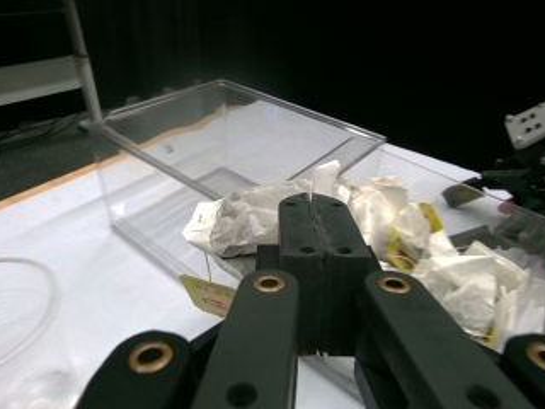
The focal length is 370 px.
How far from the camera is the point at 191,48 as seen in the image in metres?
2.417

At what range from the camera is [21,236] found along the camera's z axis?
13.32 inches

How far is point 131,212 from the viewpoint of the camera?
31.0 centimetres

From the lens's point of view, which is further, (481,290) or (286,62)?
(286,62)

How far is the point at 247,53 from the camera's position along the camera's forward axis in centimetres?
122.6

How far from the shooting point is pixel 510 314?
0.241m

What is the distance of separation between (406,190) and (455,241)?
6.3 centimetres

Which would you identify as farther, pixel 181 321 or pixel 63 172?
pixel 63 172

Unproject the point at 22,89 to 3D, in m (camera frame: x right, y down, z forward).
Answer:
(-1.046, -0.482, 1.539)

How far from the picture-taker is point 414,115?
0.847m

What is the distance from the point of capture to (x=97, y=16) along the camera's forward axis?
185.0 cm

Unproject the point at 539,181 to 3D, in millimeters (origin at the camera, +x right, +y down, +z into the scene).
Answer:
(240, -21, 330)

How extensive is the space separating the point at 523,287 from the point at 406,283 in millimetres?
236

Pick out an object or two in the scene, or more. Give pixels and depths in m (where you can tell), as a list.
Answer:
- box (193, 145): 0.394 m
- crumpled tea bag (240, 224)

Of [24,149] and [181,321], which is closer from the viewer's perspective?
[181,321]

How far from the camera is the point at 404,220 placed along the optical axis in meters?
0.262

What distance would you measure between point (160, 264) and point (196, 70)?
2457 millimetres

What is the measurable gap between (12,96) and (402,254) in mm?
1770
